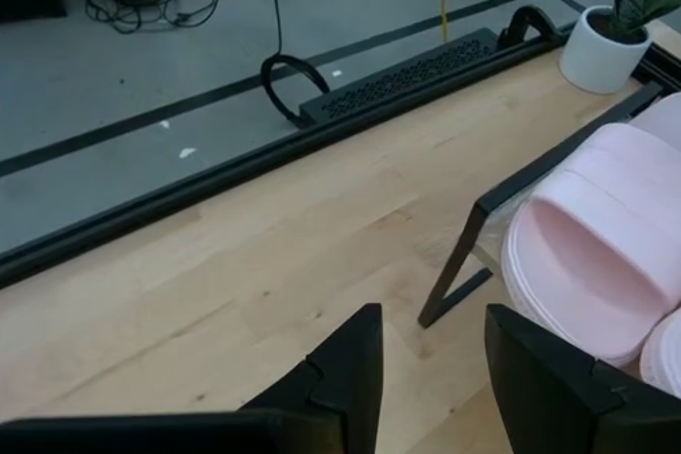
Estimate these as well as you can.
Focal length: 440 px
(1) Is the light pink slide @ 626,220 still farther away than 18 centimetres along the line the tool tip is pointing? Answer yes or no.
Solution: no
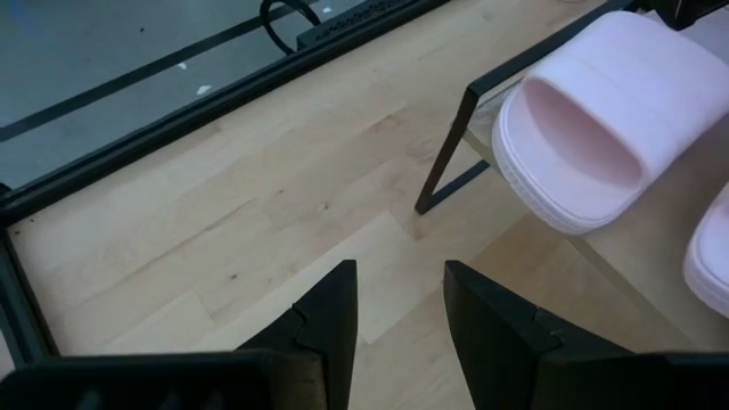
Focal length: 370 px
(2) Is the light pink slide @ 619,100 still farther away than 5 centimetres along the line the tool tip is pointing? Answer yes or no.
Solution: yes
